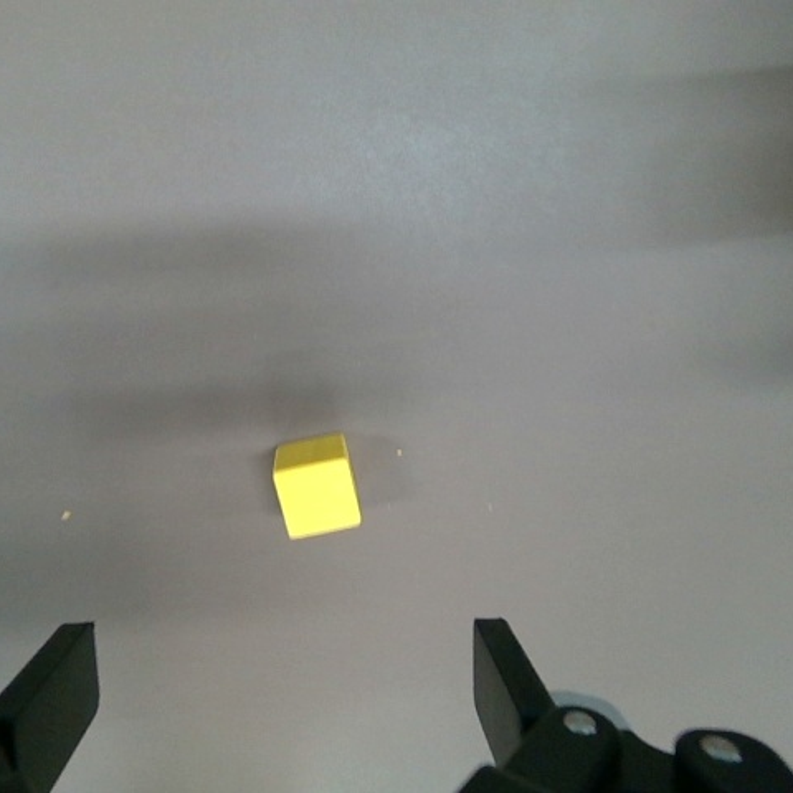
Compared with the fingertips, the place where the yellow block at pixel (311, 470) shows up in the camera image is higher.
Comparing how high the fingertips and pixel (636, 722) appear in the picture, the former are higher.
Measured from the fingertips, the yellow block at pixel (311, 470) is 253 mm away.
